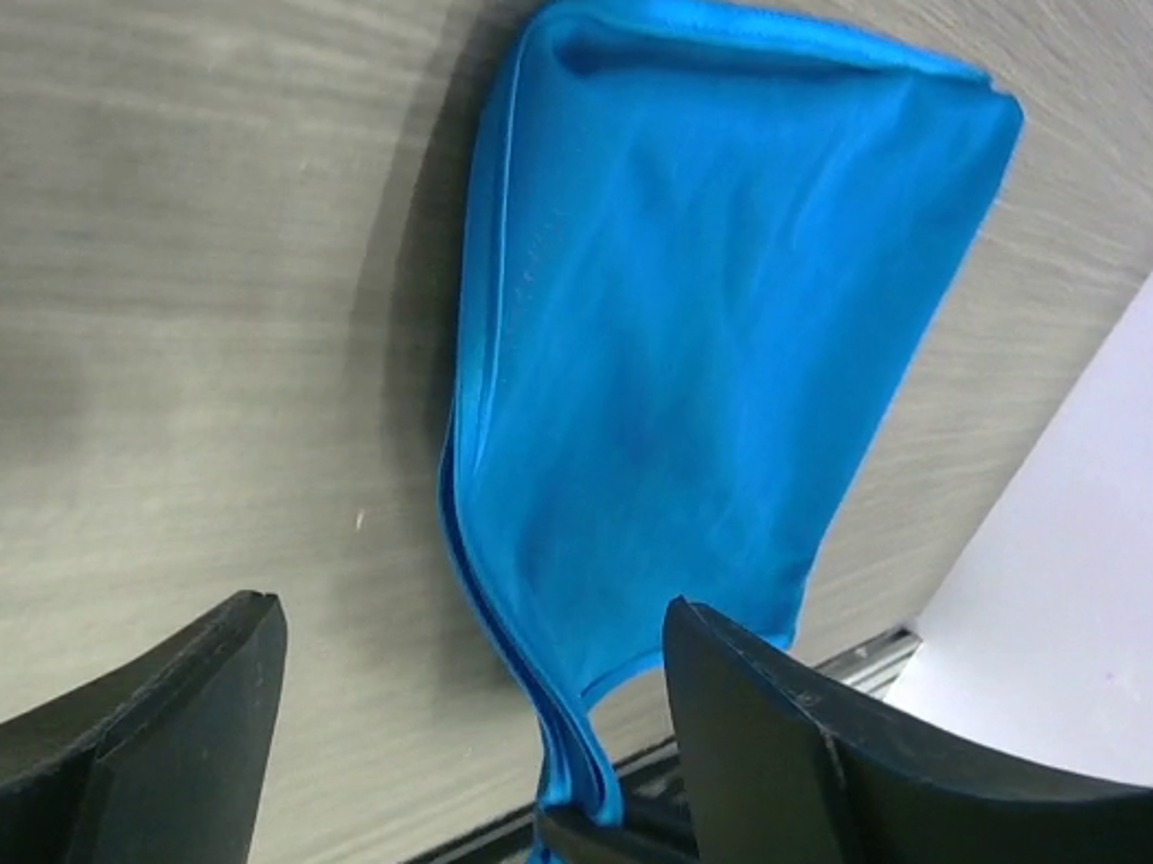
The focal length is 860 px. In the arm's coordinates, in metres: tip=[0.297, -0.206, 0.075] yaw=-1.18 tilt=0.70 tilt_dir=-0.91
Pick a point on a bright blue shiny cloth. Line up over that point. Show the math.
Bright blue shiny cloth: at (731, 200)
Spot straight below the gripper: (283, 437)
Gap right in the image ≈ 0.137 m
Gap up in the image ≈ 0.023 m
Image right, in the arm's axes = (cos(yaw), sin(yaw)) = (cos(-1.18), sin(-1.18)) = (0.381, -0.925)
Image up, in the arm's axes = (-sin(yaw), cos(yaw)) = (0.925, 0.381)
Move = gap right · image right + gap up · image up = 0.137 · (0.381, -0.925) + 0.023 · (0.925, 0.381) = (0.073, -0.118) m
Target = tip + move = (0.297, -0.206) + (0.073, -0.118) = (0.370, -0.324) m
Distance to move = √(0.073² + (-0.118)²) = 0.139 m
Lined up before moving (within 0.02 m)? 0.139 ≥ 0.02, so no
